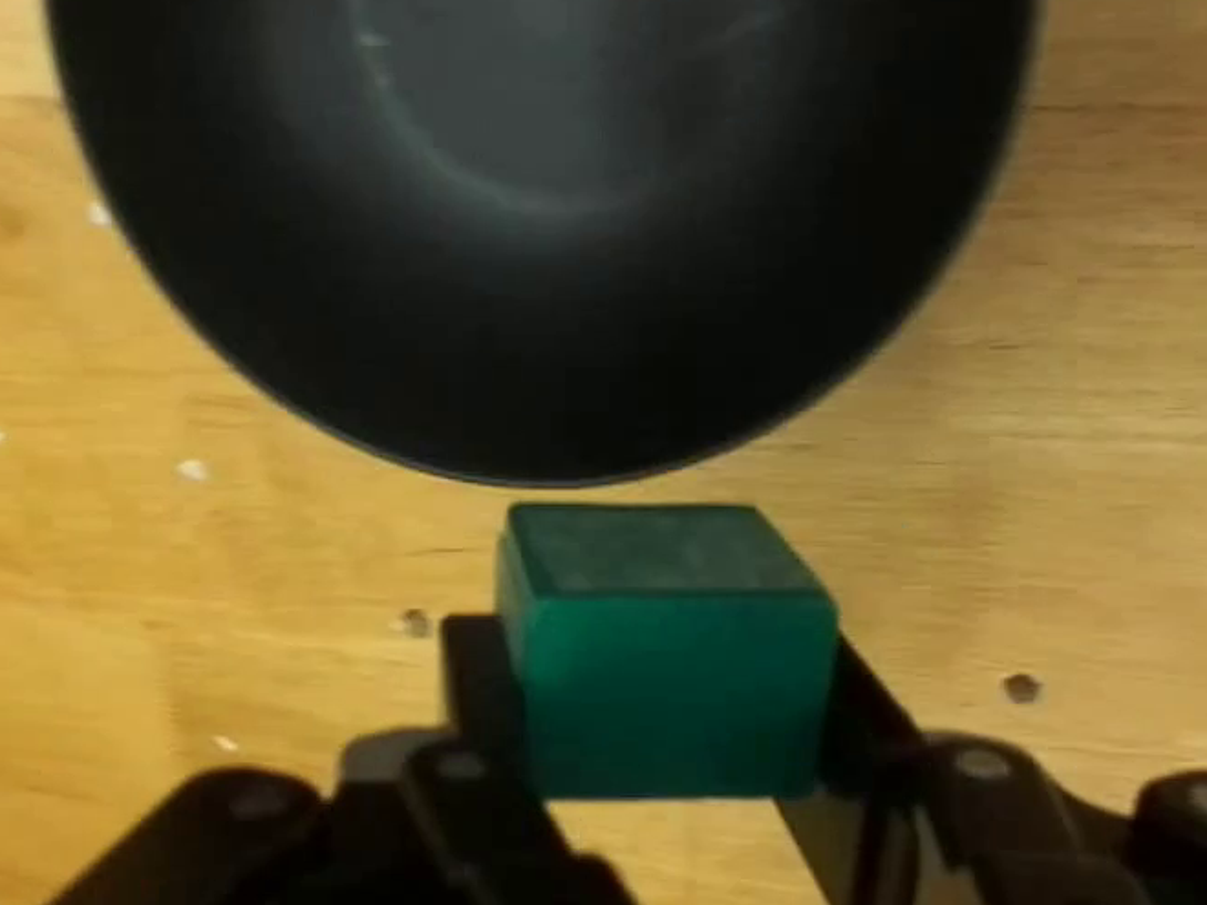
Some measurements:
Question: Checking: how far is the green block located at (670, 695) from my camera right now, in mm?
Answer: It's about 142 millimeters away.

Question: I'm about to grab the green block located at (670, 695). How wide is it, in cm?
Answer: I'd put it at 3.5 centimeters.

